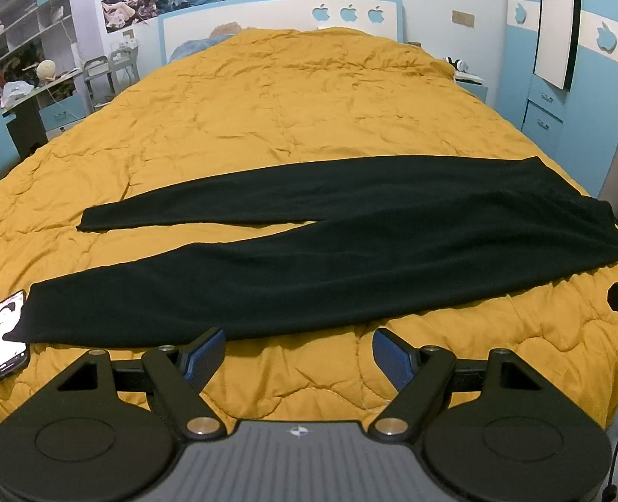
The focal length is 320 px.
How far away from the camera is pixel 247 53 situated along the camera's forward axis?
51.22 inches

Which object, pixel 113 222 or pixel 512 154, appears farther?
pixel 512 154

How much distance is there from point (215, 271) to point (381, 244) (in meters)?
0.189

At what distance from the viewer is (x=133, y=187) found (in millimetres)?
553

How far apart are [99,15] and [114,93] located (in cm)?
73.3

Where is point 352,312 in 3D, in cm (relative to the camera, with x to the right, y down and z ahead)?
(3.8, 5.3, 27.2)

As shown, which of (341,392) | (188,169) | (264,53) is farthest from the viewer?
(264,53)

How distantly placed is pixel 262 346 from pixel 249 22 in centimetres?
205.2

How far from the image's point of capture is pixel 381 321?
0.269m

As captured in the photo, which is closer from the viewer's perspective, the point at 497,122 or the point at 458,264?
the point at 458,264

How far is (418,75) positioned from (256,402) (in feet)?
4.847

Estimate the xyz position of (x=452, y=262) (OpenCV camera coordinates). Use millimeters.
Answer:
(157, 13, 324)

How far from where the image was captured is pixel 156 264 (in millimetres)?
335

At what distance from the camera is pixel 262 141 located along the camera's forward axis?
661mm

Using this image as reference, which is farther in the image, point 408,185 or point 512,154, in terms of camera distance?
point 512,154

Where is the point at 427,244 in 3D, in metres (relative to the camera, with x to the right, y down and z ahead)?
(0.140, -0.008, 0.360)

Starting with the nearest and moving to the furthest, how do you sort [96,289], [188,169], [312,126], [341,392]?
[341,392] < [96,289] < [188,169] < [312,126]

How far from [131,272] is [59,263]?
0.550 feet

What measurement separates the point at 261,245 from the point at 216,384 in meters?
0.179

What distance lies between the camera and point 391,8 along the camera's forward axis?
1.533 m

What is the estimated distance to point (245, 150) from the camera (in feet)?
2.057

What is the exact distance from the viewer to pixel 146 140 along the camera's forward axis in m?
0.728

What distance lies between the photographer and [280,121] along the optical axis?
0.751m
